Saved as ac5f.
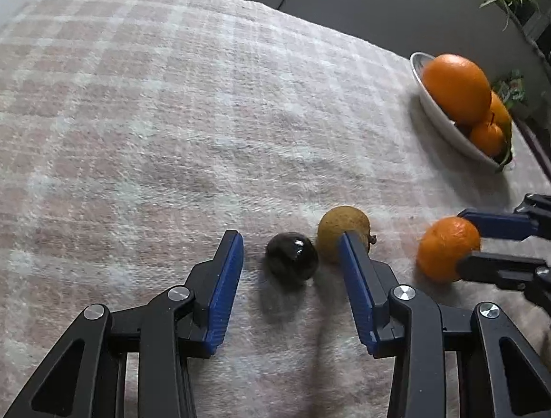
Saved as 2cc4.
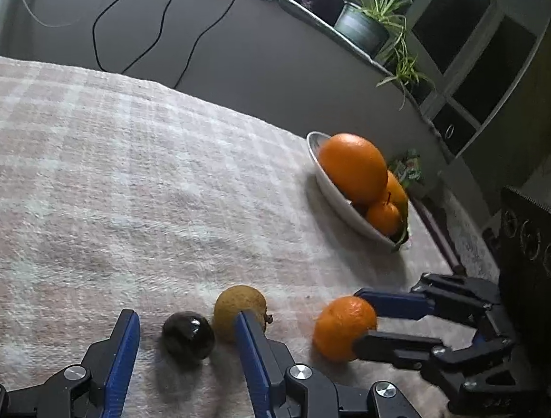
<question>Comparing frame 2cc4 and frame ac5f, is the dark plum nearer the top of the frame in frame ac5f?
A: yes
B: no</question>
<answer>A</answer>
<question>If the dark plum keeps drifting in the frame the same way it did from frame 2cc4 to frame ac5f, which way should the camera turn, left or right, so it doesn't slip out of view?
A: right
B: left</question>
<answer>A</answer>
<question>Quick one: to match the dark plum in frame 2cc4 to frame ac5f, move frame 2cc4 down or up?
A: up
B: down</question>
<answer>A</answer>
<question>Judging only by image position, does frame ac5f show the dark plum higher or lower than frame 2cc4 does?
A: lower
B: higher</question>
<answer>B</answer>
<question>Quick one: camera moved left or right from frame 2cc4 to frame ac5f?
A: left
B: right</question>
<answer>A</answer>
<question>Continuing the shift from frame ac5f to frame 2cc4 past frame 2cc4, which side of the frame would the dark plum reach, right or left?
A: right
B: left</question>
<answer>B</answer>
